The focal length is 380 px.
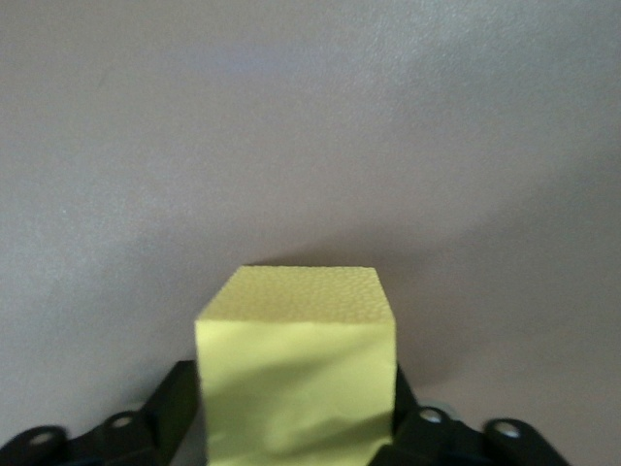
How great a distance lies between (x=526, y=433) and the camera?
0.320ft

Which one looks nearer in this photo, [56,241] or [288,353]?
[288,353]

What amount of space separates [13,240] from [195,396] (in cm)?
11.1

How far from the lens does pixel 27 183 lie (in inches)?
6.45

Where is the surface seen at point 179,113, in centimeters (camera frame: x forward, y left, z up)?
(15.4, 5.5, 5.0)

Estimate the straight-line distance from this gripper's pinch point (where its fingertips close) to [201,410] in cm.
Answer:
5.2

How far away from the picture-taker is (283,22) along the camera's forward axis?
0.14 meters

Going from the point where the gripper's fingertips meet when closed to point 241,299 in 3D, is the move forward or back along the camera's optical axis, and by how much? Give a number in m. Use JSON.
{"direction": "back", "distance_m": 0.044}

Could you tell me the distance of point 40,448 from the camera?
96 millimetres

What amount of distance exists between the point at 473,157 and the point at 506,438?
0.332ft

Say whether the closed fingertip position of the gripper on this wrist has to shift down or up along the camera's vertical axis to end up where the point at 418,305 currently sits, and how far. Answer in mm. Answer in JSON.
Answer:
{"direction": "up", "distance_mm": 29}

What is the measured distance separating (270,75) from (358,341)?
10.8cm

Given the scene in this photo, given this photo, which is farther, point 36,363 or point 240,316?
point 36,363

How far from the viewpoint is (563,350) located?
165 mm

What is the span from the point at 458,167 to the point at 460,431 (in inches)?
3.81

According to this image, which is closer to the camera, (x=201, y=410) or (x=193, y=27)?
(x=193, y=27)

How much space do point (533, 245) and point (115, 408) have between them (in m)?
0.21

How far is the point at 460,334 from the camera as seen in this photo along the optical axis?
16.7 cm

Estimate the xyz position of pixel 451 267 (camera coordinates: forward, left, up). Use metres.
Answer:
(0.161, -0.060, -0.014)

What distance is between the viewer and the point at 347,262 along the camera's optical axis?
0.535ft

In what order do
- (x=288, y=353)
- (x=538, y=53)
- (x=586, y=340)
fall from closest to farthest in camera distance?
(x=288, y=353), (x=538, y=53), (x=586, y=340)

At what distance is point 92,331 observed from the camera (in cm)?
17.6

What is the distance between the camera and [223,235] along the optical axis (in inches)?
6.45

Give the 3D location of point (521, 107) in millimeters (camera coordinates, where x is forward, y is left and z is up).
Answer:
(146, -82, 50)

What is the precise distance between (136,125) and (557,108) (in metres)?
0.17

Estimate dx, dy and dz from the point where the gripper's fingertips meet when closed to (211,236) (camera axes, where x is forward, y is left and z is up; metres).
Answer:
(0.000, 0.034, 0.059)

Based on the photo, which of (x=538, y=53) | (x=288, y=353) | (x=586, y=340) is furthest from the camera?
(x=586, y=340)
